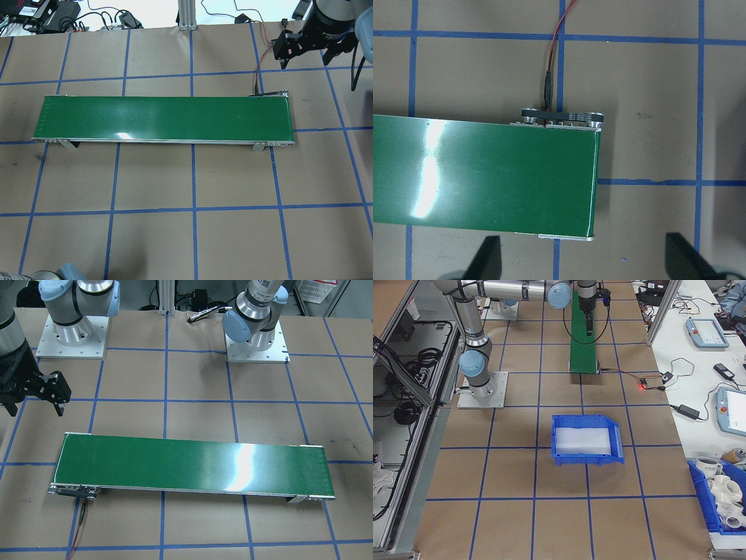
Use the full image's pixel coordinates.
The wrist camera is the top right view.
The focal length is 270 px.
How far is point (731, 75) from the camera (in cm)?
45.8
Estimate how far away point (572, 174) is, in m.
0.385
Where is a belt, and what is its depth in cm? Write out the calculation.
Location: (483, 177)
Edges: (481, 228), (487, 123)
Apparent size = √((487 − 481)² + (228 − 123)²) = 105 px
Physical size ≈ 15.0 cm
Depth = focal length × physical size / apparent size = 270 × 15.0 / 105 = 38.6 cm
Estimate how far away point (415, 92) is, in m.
0.442
